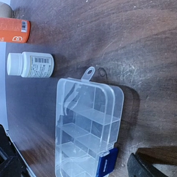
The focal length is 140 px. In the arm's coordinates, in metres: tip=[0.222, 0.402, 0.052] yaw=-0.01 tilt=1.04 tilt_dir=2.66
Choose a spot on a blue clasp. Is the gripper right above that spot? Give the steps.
Blue clasp: pixel (105, 165)
Going straight down, the gripper lands at: (110, 150)
Error right in the picture ≈ 0.006 m (as if seen from straight overhead; perspective puts the point's pixel left of the landing spot)
Error up in the picture ≈ -0.007 m
Picture right, in the arm's axes = (cos(yaw), sin(yaw)) = (cos(-0.01), sin(-0.01)) = (1.000, -0.010)
Picture up, in the arm's axes = (-sin(yaw), cos(yaw)) = (0.010, 1.000)
Move = error right × picture right + error up × picture up = 0.006 × (1.000, -0.010) + (-0.007) × (0.010, 1.000) = (0.006, -0.007) m
Target = tip + move = (0.222, 0.402) + (0.006, -0.007) = (0.228, 0.395) m
Length of the move = √(0.006² + (-0.007)²) = 0.009 m
Lined up (within 0.02 m)? 0.009 < 0.02, so yes
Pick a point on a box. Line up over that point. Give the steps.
Box: pixel (86, 128)
Going straight down, the gripper lands at: (110, 150)
Error right in the picture ≈ -0.030 m
Error up in the picture ≈ 0.016 m
Picture right, in the arm's axes = (cos(yaw), sin(yaw)) = (cos(-0.01), sin(-0.01)) = (1.000, -0.010)
Picture up, in the arm's axes = (-sin(yaw), cos(yaw)) = (0.010, 1.000)
Move = error right × picture right + error up × picture up = -0.030 × (1.000, -0.010) + 0.016 × (0.010, 1.000) = (-0.030, 0.016) m
Target = tip + move = (0.222, 0.402) + (-0.030, 0.016) = (0.192, 0.418) m
Length of the move = √((-0.030)² + 0.016²) = 0.034 m
Lined up already (within 0.02 m)? 0.034 ≥ 0.02, so no
